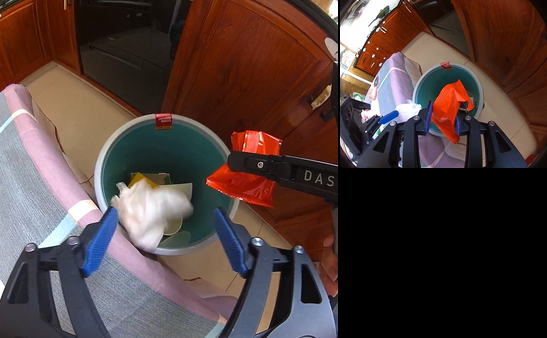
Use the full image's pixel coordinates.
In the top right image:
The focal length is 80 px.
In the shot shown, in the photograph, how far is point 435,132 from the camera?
20.2 centimetres

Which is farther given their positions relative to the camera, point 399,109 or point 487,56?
point 487,56

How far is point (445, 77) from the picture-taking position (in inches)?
12.75

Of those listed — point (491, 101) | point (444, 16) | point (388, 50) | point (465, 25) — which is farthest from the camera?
point (388, 50)

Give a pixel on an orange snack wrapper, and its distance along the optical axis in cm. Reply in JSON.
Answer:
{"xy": [449, 103], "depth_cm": 9.8}

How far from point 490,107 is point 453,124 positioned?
55.6 centimetres

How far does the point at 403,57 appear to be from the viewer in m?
0.479

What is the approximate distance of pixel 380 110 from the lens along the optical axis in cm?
27.1

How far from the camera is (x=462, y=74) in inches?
10.37

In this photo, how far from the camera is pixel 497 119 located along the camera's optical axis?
0.445 m

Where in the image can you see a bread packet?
(373, 93)

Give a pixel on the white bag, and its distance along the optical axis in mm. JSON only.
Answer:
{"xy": [408, 108], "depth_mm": 229}

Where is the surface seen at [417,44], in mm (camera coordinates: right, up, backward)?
(-406, 650, -1168)

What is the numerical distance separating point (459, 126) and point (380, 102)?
15.45 inches

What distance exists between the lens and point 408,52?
1206mm

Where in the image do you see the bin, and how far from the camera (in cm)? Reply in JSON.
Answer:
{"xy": [480, 88], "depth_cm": 18.9}

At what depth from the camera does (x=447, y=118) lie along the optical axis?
9.6 cm

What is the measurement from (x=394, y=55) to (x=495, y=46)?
53.9 centimetres

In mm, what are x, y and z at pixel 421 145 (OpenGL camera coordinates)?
(-57, -171, -164)

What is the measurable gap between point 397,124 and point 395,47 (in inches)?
56.94

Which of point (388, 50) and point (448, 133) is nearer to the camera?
point (448, 133)
